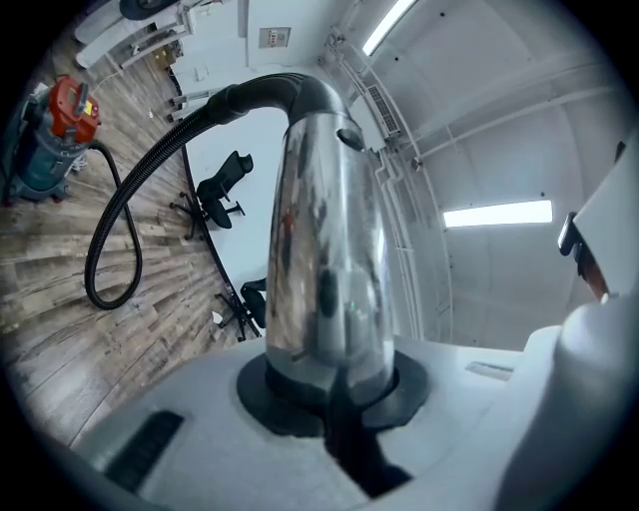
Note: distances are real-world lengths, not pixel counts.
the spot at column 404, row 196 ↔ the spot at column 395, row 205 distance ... 1.5 ft
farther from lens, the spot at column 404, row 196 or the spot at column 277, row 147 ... the spot at column 404, row 196
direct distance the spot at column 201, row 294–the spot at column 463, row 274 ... 13.5 ft
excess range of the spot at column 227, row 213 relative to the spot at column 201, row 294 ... 1.9 ft
